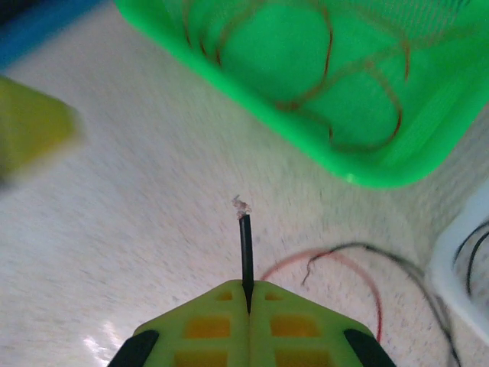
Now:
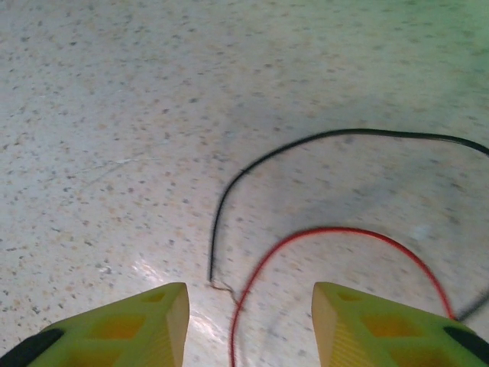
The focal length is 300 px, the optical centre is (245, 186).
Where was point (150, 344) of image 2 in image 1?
on the gripper
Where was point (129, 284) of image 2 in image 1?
[122, 309]
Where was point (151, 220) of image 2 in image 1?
[142, 271]
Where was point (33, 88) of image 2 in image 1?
[88, 187]
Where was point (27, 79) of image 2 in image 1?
[86, 181]
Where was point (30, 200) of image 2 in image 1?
[71, 251]
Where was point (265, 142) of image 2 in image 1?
[213, 234]
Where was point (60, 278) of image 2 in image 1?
[79, 302]
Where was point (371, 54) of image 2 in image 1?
[273, 195]
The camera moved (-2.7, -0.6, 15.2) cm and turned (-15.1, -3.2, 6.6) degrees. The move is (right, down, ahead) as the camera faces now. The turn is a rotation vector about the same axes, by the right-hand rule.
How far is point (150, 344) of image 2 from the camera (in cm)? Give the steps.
Same point in image 1: it moves with the camera, so can't triangulate
Estimated depth ≈ 6.2 cm
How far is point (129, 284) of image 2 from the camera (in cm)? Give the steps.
Same point in image 1: (122, 309)
Lens distortion: small
With the camera's turn undone = (122, 309) rotated by (15.1, 3.2, -6.6) degrees = (158, 233)
Shift in y = 233 − 284 = -51 px
Pixels from centre = 233 − 186 = 47 px
Depth = (focal length × move down − pixels from centre × move ahead) ÷ shift = (300 × (-0.6) − 47 × 15.2) ÷ (-51) = (-180 − 714.4) ÷ (-51) = -894.4 ÷ (-51) = 17.5 cm
